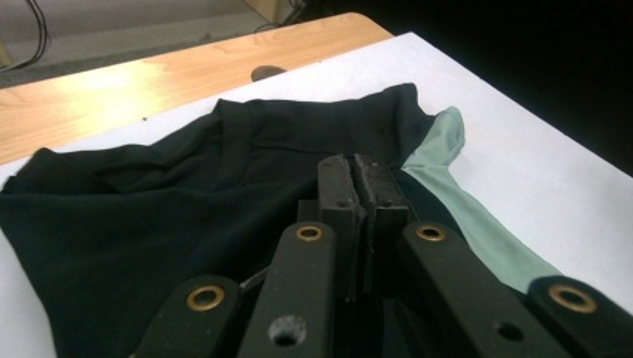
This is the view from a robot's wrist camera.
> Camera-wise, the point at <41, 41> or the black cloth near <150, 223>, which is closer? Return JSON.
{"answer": "black cloth near <150, 223>"}
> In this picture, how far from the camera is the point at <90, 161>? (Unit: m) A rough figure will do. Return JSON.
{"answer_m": 0.20}
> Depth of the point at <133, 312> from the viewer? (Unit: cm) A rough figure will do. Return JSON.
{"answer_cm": 16}
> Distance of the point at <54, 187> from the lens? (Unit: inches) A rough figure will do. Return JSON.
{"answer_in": 7}
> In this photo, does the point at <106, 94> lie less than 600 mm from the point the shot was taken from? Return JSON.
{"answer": true}
